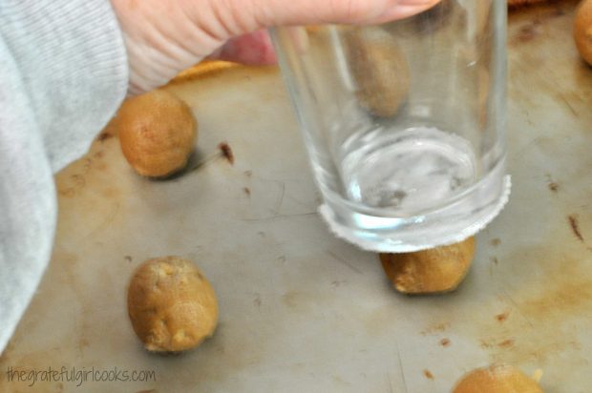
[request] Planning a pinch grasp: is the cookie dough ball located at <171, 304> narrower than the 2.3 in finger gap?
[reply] yes
